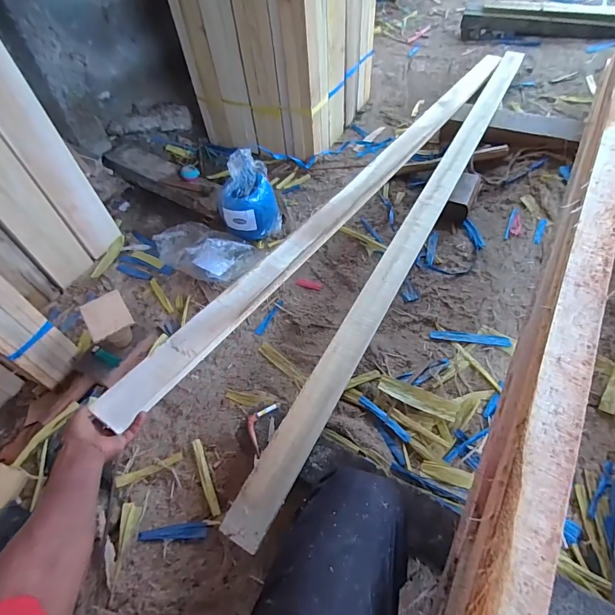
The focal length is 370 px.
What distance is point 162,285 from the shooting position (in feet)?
3.711

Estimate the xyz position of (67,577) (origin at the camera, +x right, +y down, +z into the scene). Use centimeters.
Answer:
(-24.8, 27.9, 38.6)

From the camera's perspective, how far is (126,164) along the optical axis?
133.1 cm

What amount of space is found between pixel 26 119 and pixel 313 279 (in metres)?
0.805

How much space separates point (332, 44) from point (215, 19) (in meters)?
0.372

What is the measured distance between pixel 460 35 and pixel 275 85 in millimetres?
1182

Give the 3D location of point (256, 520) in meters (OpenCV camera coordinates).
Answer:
(-0.087, 0.365, 0.639)

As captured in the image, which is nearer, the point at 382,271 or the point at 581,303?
the point at 581,303

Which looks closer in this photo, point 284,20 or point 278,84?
point 284,20

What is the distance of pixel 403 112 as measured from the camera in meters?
1.568

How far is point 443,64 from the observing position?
172.4 cm

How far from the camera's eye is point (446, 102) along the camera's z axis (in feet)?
4.437

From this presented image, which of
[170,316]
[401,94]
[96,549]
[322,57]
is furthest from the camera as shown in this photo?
[401,94]

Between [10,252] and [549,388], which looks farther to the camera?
[10,252]

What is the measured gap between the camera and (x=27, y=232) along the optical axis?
991 millimetres

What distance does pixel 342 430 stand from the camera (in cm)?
80.4

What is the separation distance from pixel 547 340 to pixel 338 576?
19.32 inches

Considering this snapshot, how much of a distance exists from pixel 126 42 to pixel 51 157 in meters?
0.737

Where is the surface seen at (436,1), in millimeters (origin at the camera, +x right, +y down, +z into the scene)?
(723, -1720, 2097)

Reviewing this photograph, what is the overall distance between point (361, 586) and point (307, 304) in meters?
0.658

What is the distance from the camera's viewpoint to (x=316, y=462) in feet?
2.307

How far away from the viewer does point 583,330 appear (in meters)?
0.635

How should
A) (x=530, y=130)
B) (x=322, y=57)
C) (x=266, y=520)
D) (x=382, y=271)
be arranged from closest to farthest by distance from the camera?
(x=266, y=520) → (x=382, y=271) → (x=322, y=57) → (x=530, y=130)
